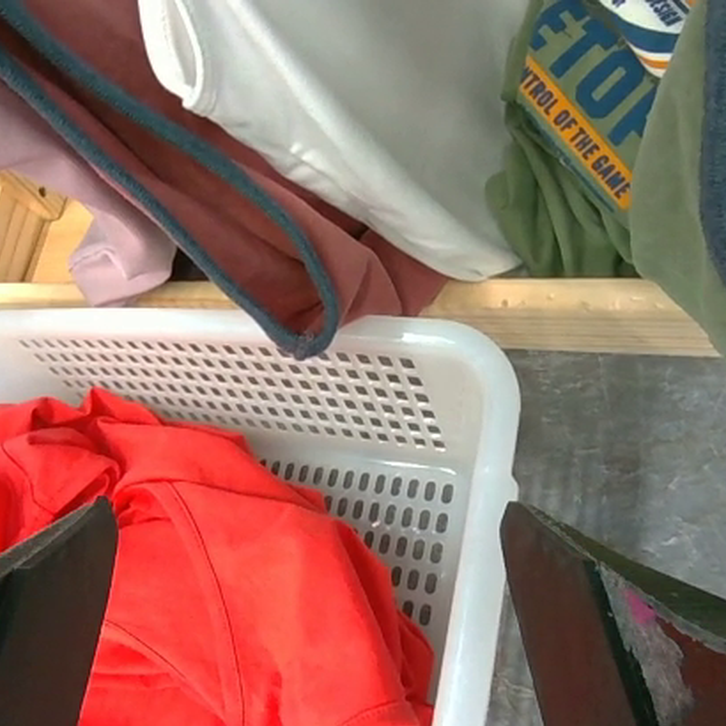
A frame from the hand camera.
I need to line up with the white basket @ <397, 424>. How far sideways (m)? Format: JSON Use signs: + is right. -> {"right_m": 0.044}
How far should the hand move laterally to line up with the red garment @ <259, 645> (m)? Format: JSON Count right as positive. -> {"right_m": -0.025}
Determine the axial distance between the fingertips and the white basket. [m] Format: JSON -> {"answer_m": 0.152}
